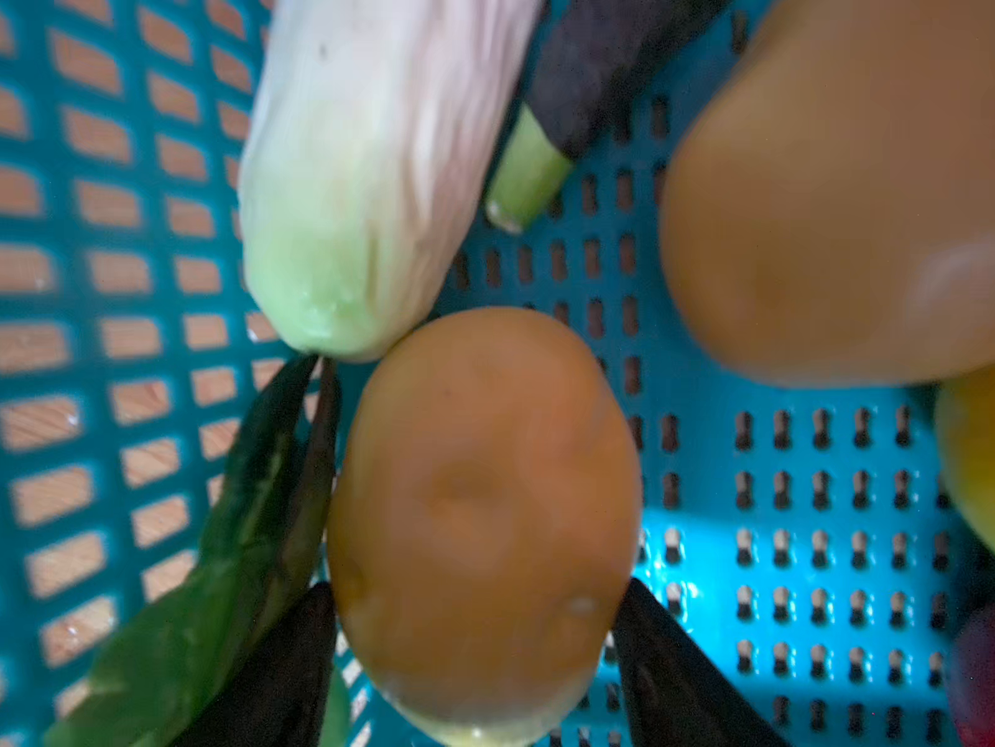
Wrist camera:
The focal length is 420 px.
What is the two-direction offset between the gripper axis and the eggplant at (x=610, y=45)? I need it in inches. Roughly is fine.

Right 1 inch; up 4 inches

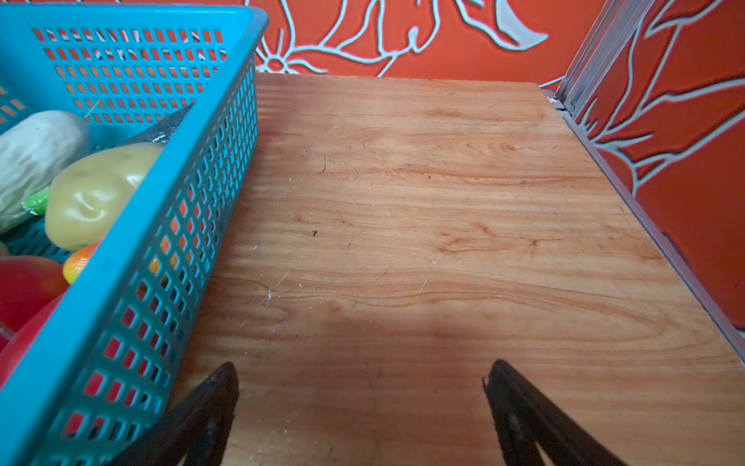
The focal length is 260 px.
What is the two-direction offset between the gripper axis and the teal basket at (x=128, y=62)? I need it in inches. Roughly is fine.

Left 9 inches; up 4 inches

